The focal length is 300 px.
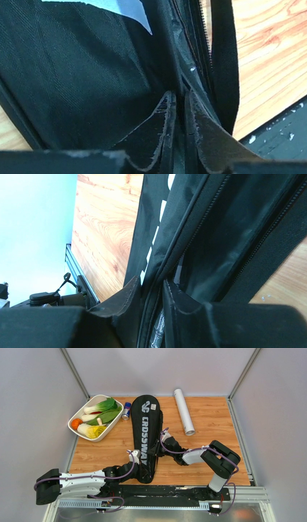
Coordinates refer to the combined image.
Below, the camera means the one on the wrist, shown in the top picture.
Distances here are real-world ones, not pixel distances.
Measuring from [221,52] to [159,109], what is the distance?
0.306ft

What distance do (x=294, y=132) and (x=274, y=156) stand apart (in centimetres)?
2.8

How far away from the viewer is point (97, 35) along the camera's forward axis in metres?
0.16

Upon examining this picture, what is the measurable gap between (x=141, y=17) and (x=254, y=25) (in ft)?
0.30

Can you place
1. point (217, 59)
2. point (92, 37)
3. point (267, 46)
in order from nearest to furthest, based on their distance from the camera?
point (92, 37) < point (217, 59) < point (267, 46)

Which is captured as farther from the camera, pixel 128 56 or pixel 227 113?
pixel 227 113

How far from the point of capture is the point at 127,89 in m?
0.17

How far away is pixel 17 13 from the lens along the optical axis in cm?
14.1

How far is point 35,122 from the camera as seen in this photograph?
15.3 centimetres

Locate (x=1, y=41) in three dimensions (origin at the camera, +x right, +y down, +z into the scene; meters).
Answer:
(-0.069, -0.021, 0.141)

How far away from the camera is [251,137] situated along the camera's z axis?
22.2 centimetres

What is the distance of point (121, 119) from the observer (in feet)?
0.56

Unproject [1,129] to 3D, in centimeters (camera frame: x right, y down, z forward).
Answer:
(-7.1, 2.0, 15.0)

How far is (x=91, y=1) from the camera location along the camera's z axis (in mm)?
152

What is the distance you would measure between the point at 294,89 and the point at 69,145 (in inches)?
6.95

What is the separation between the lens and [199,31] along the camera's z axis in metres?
0.18

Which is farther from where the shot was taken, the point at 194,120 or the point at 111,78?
the point at 111,78
